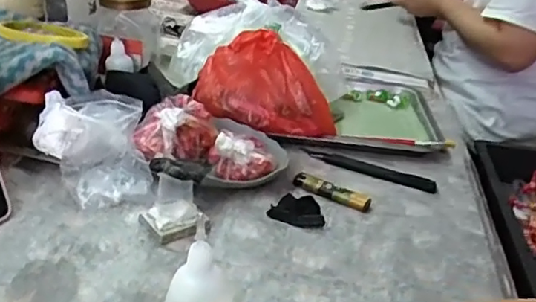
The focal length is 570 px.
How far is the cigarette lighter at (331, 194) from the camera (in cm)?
57.7
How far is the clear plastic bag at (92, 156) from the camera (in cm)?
54.9
